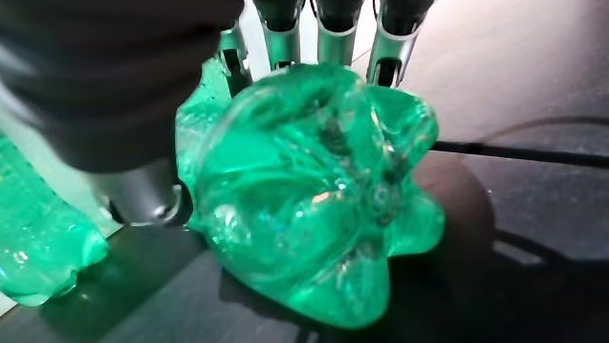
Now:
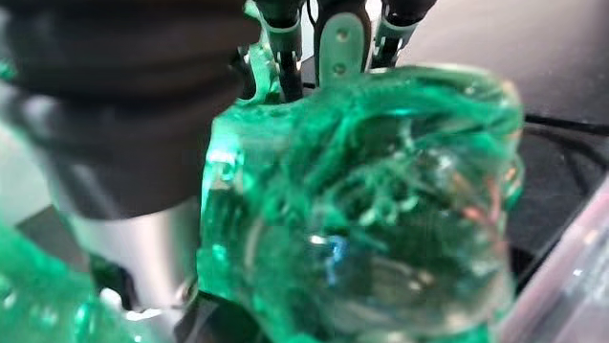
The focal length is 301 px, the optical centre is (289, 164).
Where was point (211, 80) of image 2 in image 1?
on the gripper
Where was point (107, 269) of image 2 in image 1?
on the gripper
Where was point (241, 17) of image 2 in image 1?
on the gripper
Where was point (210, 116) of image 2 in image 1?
on the gripper
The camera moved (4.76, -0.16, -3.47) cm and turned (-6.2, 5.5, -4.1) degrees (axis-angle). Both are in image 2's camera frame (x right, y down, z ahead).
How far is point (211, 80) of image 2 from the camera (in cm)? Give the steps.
In image 1: it moves with the camera, so can't triangulate
Estimated depth: about 6.1 cm
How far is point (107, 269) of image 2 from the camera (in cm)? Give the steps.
In image 1: it moves with the camera, so can't triangulate
Estimated depth: about 7.2 cm
